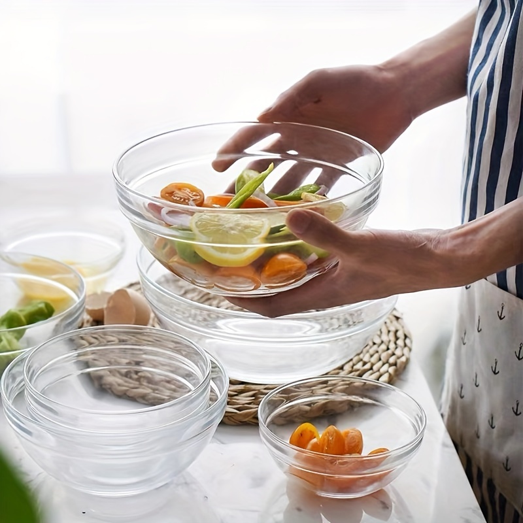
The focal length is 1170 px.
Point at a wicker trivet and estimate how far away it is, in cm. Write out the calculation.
Position in the image: (363, 363)
Endpoints: (83, 324), (410, 353)
Size in the image = sqrt((410 - 83)^2 + (353 - 324)^2) = 328 px
True size ≈ 31.0 cm
Distance = focal length * true size / size in the image = 1170 * 31.0 / 328 = 110.6 cm
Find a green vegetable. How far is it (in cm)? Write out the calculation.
Position in the image: (249, 188)
Endpoints: (229, 208), (273, 165)
Size in the image = sqrt((273 - 229)^2 + (208 - 165)^2) = 62 px
True size ≈ 5.0 cm
Distance = focal length * true size / size in the image = 1170 * 5.0 / 62 = 94.4 cm
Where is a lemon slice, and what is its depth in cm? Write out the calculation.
Position in the image: (229, 238)
Endpoints: (195, 235), (265, 237)
Size in the image = sqrt((265 - 195)^2 + (237 - 235)^2) = 70 px
True size ≈ 5.4 cm
Distance = focal length * true size / size in the image = 1170 * 5.4 / 70 = 90.3 cm
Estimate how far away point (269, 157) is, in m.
1.103
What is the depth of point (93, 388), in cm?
103.8
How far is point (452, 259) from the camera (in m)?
0.925
